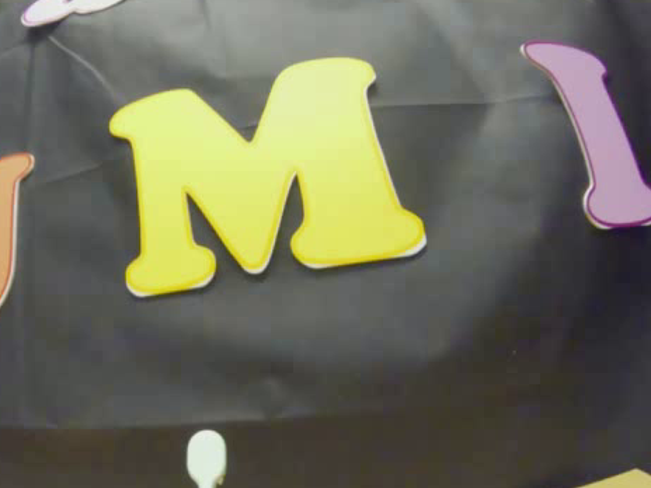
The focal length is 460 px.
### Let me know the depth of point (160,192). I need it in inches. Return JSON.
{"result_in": 20.7}

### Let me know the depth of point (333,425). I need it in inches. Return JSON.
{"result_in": 17.1}

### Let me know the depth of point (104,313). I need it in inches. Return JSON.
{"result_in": 18.7}

